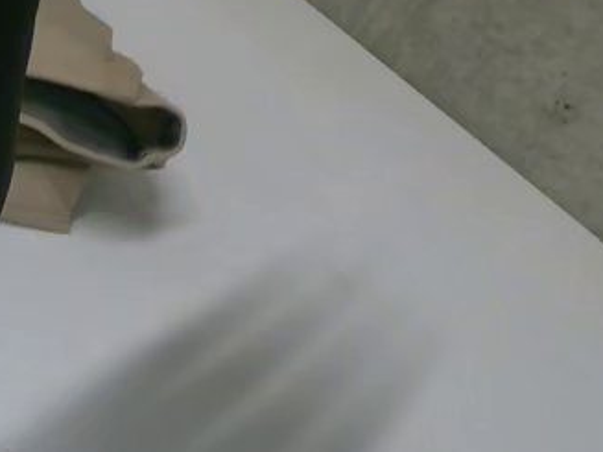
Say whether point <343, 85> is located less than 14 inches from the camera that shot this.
No.
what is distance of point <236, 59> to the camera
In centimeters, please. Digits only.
57.1
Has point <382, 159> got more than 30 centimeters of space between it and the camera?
Yes.
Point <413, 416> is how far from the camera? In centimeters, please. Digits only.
33.9
